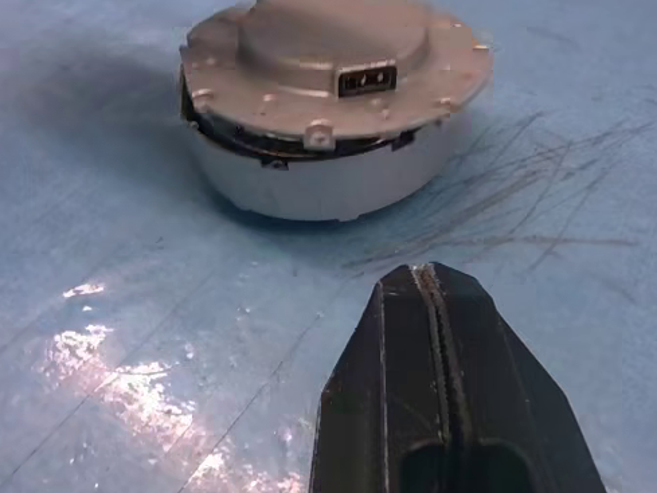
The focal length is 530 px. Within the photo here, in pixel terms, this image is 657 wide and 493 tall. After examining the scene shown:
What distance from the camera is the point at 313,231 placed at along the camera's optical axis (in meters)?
0.17

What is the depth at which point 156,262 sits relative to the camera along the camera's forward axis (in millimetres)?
172

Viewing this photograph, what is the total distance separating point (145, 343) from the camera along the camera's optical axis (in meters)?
0.15

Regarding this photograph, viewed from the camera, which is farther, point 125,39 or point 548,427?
point 125,39

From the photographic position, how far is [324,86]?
0.15 meters

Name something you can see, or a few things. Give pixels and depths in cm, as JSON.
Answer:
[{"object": "motor housing", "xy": [325, 172], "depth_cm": 14.7}, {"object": "lid", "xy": [339, 54], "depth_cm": 14.8}]

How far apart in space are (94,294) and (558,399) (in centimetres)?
14.3

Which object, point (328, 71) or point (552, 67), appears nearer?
point (328, 71)

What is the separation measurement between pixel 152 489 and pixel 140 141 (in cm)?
13.1

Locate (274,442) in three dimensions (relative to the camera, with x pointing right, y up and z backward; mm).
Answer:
(-13, -49, -134)

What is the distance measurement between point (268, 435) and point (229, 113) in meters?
0.09

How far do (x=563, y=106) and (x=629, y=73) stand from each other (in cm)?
4.1

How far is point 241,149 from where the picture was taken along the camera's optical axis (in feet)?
0.49

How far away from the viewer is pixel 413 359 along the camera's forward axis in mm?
71

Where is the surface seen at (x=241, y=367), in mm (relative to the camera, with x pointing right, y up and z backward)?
(-24, -33, -148)

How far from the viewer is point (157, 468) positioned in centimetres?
13.3

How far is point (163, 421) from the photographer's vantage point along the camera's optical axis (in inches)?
5.51

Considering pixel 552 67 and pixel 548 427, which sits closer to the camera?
pixel 548 427
